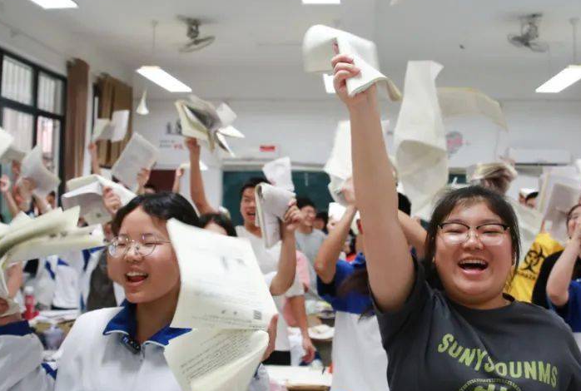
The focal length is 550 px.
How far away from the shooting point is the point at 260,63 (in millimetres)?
8697

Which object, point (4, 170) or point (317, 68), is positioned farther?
point (4, 170)

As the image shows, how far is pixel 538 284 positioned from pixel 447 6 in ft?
15.3

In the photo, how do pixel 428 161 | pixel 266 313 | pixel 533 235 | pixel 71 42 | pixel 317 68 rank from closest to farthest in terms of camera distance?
pixel 266 313 < pixel 317 68 < pixel 428 161 < pixel 533 235 < pixel 71 42

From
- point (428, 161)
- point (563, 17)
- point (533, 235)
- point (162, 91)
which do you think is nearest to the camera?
point (428, 161)

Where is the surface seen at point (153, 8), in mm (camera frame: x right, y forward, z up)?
(-1563, 6576, 2150)

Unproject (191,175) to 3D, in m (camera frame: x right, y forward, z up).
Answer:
(-0.53, 3.04, 0.10)

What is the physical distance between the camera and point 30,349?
1.26 meters

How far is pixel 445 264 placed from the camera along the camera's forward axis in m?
1.12

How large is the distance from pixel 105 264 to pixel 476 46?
21.6ft

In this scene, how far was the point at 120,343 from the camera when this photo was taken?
127 cm

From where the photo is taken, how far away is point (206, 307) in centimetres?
88

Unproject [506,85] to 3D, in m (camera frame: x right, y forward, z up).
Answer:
(3.46, 8.63, 1.76)

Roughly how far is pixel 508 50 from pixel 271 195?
269 inches

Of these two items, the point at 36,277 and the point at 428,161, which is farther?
the point at 36,277

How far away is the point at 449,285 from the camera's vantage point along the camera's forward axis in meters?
1.12

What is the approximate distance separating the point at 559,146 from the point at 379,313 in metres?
8.53

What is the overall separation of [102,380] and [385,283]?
66 cm

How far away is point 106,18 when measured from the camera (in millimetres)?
7004

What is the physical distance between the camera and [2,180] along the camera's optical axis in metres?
4.07

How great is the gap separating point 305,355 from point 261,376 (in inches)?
84.3

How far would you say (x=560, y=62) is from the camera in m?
8.22

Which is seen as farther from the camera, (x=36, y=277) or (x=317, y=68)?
(x=36, y=277)
